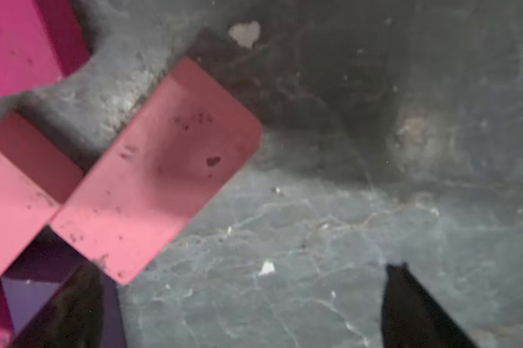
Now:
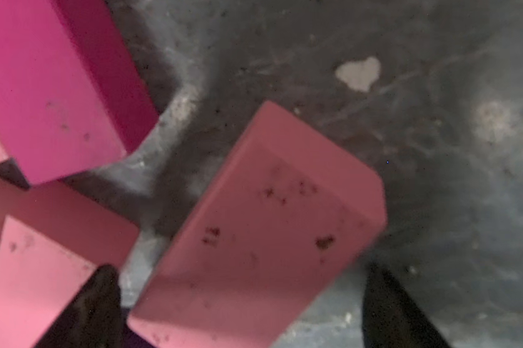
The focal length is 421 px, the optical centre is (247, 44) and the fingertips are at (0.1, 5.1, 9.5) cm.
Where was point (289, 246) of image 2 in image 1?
[186, 163]
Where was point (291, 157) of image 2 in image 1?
[194, 94]
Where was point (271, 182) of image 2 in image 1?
[178, 112]
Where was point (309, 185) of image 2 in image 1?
[206, 116]
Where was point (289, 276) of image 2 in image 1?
[184, 187]
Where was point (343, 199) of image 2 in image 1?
[230, 129]
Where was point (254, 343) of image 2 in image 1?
[152, 242]
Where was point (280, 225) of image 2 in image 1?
[182, 146]
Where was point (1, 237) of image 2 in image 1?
out of view
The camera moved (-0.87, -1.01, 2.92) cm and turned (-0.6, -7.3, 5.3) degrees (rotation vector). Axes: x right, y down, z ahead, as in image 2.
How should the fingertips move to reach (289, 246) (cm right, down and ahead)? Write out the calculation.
Match in image 1: (186, 163)
Lens distortion: small
Corrected for the turn = (186, 163) rotated by (0.6, 7.3, -5.3) degrees = (251, 160)
Parallax in y = 160 − 246 = -86 px
Pixels from centre = 160 − 44 = 116 px
Depth = (focal length × move down − pixels from centre × move ahead) ÷ parallax = (421 × (-1.01) − 116 × 2.92) ÷ (-86) = (-425.21 − 338.72) ÷ (-86) = -763.93 ÷ (-86) = 8.9 cm
Right of the camera ≈ 0.9 cm
Down from the camera ≈ 4.0 cm
From the fingertips = (right, down, depth) − fingertips = (0.9, 4.0, 8.9) − (0.1, 5.1, 9.5) = (0.8, -1.1, -0.6) cm
Between the fingers? maybe
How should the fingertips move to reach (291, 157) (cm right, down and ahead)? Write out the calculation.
Match in image 1: (194, 94)
Lens distortion: small
Corrected for the turn = (194, 94) rotated by (0.6, 7.3, -5.3) degrees = (252, 91)
Parallax in y = 91 − 157 = -66 px
Pixels from centre = 91 − 44 = 47 px
Depth = (focal length × move down − pixels from centre × move ahead) ÷ parallax = (421 × (-1.01) − 47 × 2.92) ÷ (-66) = (-425.21 − 137.24) ÷ (-66) = -562.45 ÷ (-66) = 8.5 cm
Right of the camera ≈ 0.9 cm
Down from the camera ≈ 2.1 cm
From the fingertips = (right, down, depth) − fingertips = (0.9, 2.1, 8.5) − (0.1, 5.1, 9.5) = (0.8, -3.0, -1.0) cm
Between the fingers? no
